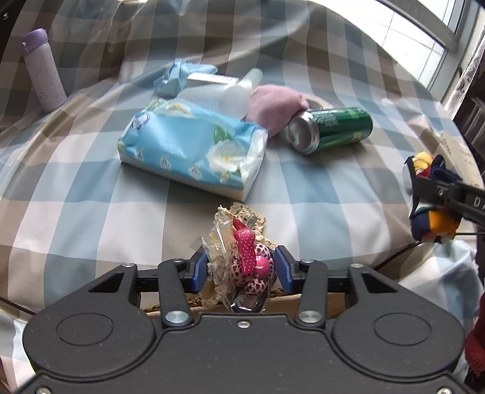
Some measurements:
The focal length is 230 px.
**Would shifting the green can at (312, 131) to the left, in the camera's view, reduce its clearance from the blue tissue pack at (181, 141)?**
yes

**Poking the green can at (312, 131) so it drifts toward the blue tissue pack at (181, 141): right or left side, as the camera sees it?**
right

